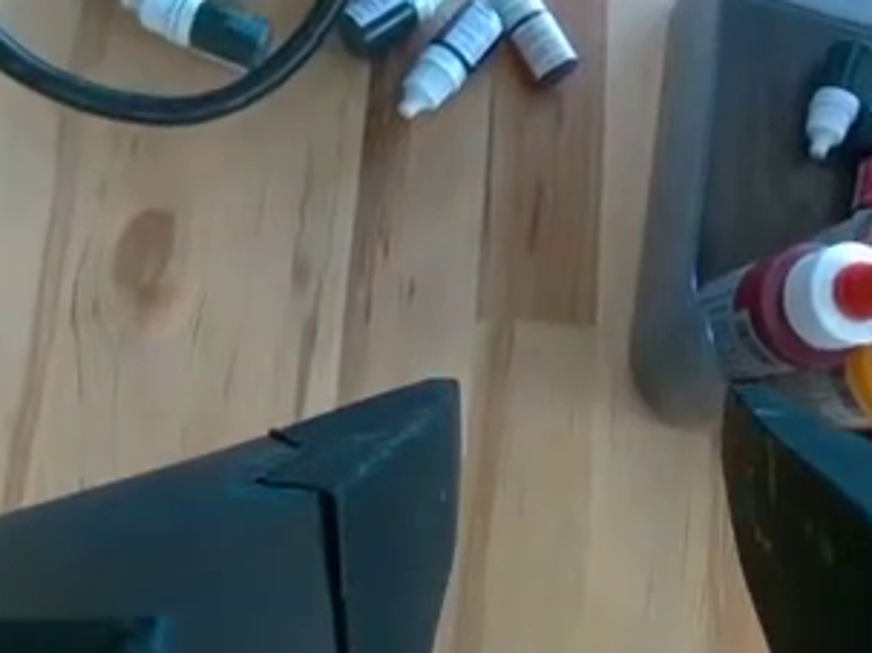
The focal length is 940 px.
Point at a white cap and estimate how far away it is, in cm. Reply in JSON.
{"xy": [833, 110], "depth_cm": 35.2}
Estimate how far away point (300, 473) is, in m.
0.075
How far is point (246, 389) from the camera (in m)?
0.296
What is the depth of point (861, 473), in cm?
8.0
